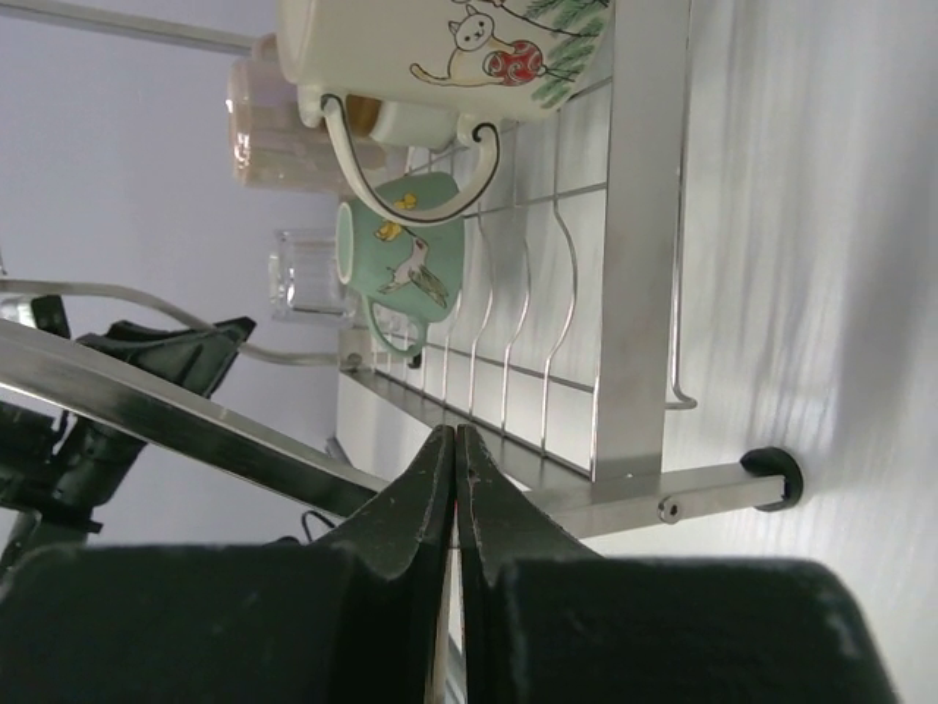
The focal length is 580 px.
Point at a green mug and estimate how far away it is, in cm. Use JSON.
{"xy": [405, 270], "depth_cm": 35.2}
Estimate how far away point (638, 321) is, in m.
0.177
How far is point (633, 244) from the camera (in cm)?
17.4
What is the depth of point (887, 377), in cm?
17.6
